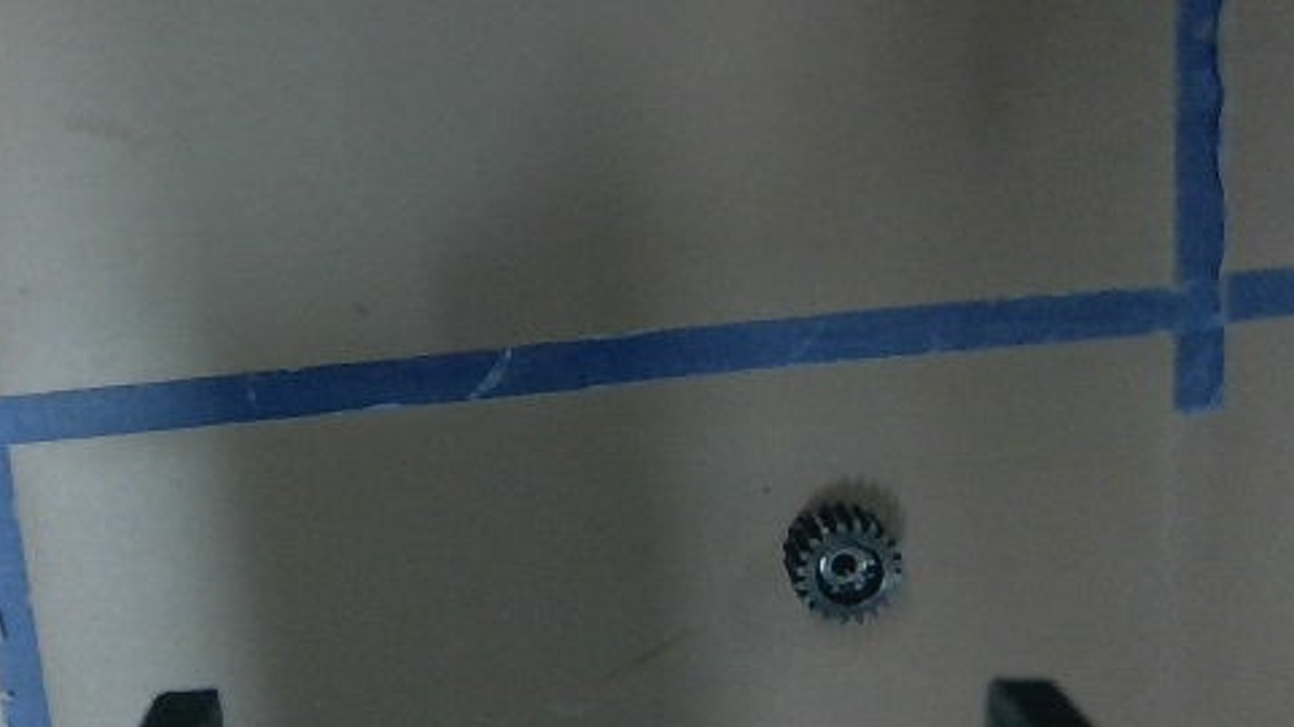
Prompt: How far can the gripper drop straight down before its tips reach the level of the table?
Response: Approximately 9.2 centimetres

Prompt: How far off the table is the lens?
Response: Approximately 24.0 centimetres

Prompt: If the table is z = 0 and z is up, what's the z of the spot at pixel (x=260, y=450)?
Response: Approximately 0.0 centimetres

